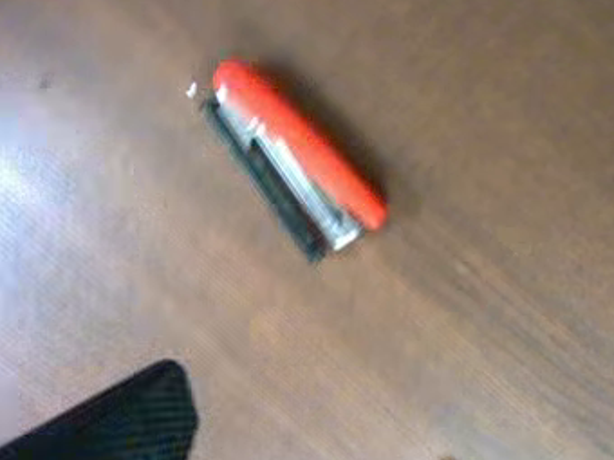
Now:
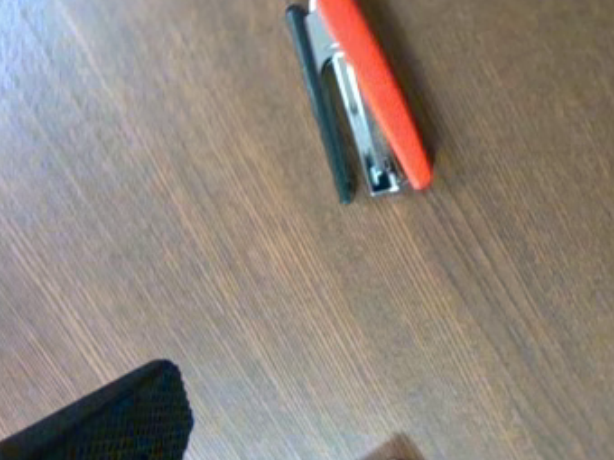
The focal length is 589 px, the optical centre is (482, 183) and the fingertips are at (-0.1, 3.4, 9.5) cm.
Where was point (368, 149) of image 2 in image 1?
[319, 206]
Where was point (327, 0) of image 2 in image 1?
[235, 83]
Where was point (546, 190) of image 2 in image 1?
[500, 186]
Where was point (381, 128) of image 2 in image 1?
[325, 184]
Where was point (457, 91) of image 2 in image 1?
[385, 123]
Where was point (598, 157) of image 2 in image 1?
[539, 138]
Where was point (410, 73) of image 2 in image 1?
[335, 122]
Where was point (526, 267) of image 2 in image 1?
[508, 264]
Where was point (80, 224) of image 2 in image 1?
[89, 360]
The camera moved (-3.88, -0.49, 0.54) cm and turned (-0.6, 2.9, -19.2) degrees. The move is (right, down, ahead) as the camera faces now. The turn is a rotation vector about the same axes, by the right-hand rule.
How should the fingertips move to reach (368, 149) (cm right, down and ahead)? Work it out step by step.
Match in image 1: (319, 206)
Lens distortion: small
Corrected for the turn = (319, 206) rotated by (0.6, -2.9, 19.2) degrees = (290, 140)
Parallax in x = 290 - 368 = -78 px
Pixels from centre = 290 - 482 = -192 px
Depth = (focal length * move right - pixels from centre * move ahead) / parallax = (589 * (-3.88) - (-192) * 0.54) / (-78) = (-2285.32 - (-103.68)) / (-78) = -2181.64 / (-78) = 28.0 cm
Right of the camera = (x - centre x) * depth / focal length = (368 - 482) * 28.0 / 589 = -5.4 cm
Down from the camera = (y - centre y) * depth / focal length = (149 - 183) * 28.0 / 589 = -1.6 cm
Offset = (right, down, depth) - fingertips = (-5.4, -1.6, 28.0) - (-0.1, 3.4, 9.5) = (-5.3, -5.0, 18.5) cm
Between the fingers? no
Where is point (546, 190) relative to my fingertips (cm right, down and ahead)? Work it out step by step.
Match in image 1: (500, 186)
Lens distortion: small
Corrected for the turn = (500, 186) rotated by (0.6, -2.9, 19.2) degrees = (470, 181)
Parallax in x = 470 - 546 = -76 px
Pixels from centre = 470 - 482 = -12 px
Depth = (focal length * move right - pixels from centre * move ahead) / parallax = (589 * (-3.88) - (-12) * 0.54) / (-76) = (-2285.32 - (-6.48)) / (-76) = -2278.84 / (-76) = 30.0 cm
Right of the camera = (x - centre x) * depth / focal length = (546 - 482) * 30.0 / 589 = 3.3 cm
Down from the camera = (y - centre y) * depth / focal length = (190 - 183) * 30.0 / 589 = 0.4 cm
Offset = (right, down, depth) - fingertips = (3.3, 0.4, 30.0) - (-0.1, 3.4, 9.5) = (3.4, -3.0, 20.5) cm
Between the fingers? no
